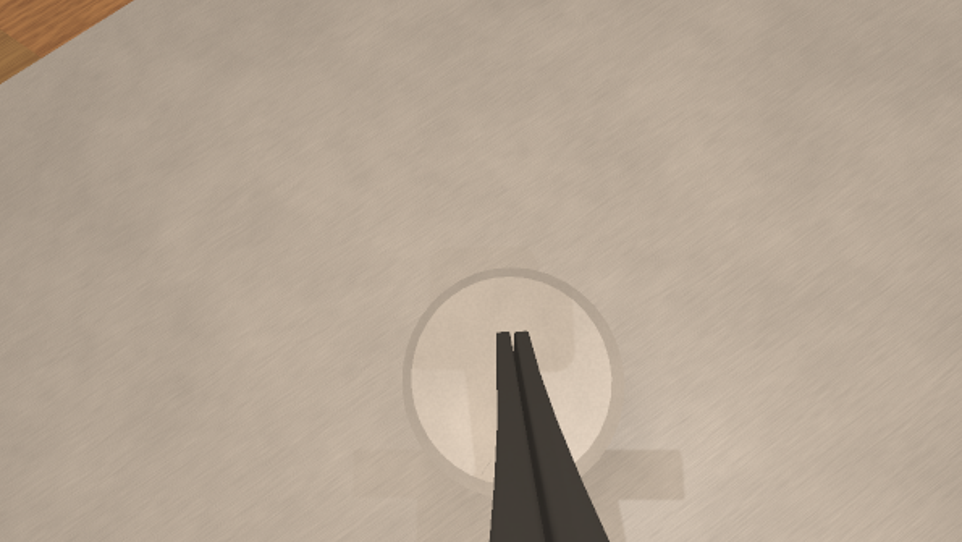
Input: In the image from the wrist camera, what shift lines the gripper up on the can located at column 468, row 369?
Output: 0.4 inches left, 1.0 inches down
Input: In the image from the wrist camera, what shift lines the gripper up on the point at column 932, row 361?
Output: 8.1 inches right, 3.3 inches down
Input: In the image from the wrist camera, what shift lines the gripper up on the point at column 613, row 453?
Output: 2.4 inches right, 5.1 inches down
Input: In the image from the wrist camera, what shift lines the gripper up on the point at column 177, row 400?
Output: 6.7 inches left, 5.5 inches down
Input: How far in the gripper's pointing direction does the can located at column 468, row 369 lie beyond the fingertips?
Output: 0.9 inches
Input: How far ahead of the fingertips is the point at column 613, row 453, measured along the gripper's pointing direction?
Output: 3.0 inches
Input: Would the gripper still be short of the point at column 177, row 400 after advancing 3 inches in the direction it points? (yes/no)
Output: Yes
